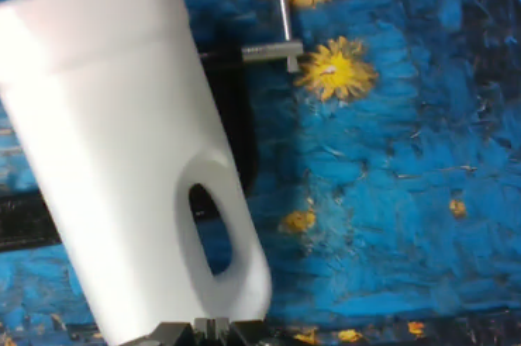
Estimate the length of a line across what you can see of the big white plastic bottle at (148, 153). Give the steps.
Real size ≈ 12.0 cm
Endpoints: (41, 188), (223, 130)
Size in pixels = √((223 − 41)² + (188 − 130)²) = 191 px
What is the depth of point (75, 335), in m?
0.50
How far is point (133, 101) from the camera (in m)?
0.37
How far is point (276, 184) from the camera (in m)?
0.49
